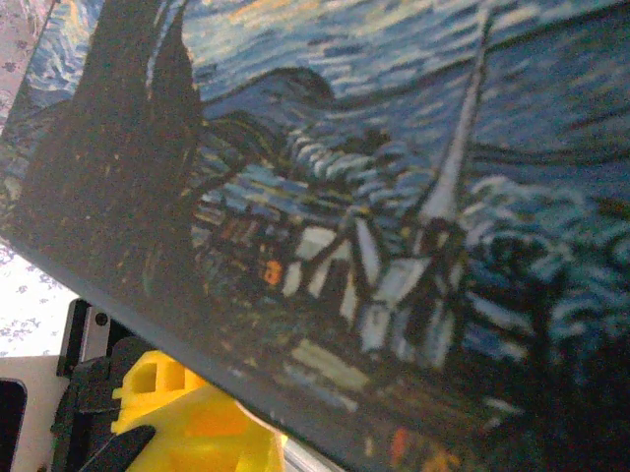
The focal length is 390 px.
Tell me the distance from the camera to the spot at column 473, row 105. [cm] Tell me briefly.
It's about 4 centimeters away.
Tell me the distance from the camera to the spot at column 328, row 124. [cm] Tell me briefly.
It's about 5 centimeters away.
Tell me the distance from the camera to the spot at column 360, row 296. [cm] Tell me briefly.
It's about 4 centimeters away.
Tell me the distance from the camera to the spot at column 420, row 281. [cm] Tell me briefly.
It's about 4 centimeters away.
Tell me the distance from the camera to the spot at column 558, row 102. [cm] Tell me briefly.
It's about 4 centimeters away.
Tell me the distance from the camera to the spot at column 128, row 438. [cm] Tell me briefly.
It's about 6 centimeters away.
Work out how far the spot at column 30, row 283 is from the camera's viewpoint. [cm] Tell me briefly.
53 centimeters or so.
